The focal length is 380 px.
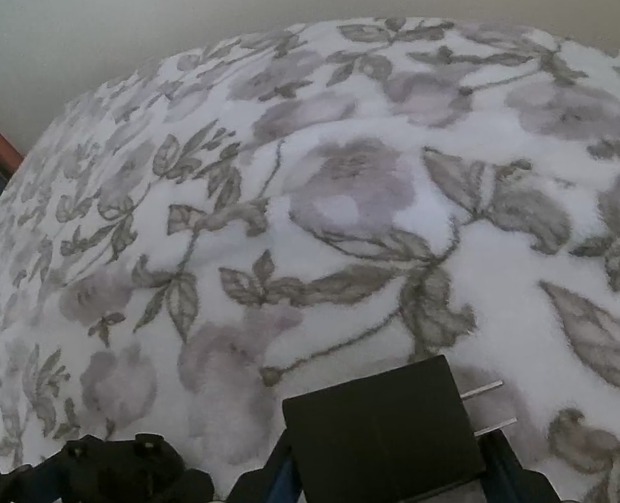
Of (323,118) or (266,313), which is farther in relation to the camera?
(323,118)

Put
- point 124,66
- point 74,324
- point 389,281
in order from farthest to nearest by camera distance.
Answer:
point 124,66
point 74,324
point 389,281

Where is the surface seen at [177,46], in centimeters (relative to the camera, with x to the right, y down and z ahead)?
(-18.9, -28.4, 44.1)

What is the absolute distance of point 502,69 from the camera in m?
0.19

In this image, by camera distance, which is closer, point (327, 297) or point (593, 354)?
point (593, 354)

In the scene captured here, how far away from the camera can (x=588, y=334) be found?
0.341 feet

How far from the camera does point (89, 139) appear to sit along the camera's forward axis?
38.7cm

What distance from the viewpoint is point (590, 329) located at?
0.343 ft

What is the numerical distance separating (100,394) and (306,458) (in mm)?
143

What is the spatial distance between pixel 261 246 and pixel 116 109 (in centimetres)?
36.1

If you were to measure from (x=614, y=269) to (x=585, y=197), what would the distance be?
30 mm

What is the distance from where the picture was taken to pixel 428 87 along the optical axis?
0.20 m

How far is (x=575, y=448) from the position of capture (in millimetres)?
87

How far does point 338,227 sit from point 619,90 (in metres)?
0.19

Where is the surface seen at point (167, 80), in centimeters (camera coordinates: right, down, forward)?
(-16.2, -19.4, 37.0)

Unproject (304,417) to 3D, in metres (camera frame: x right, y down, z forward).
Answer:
(-0.003, 0.046, 0.100)

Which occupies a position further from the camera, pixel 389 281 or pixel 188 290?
pixel 188 290

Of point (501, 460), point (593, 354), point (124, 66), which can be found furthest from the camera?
point (124, 66)

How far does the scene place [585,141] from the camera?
0.15 metres

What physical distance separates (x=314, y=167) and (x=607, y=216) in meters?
0.14

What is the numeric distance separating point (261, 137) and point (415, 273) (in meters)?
0.14

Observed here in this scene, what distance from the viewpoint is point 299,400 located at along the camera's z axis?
104 millimetres

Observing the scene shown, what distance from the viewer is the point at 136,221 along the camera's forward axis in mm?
237
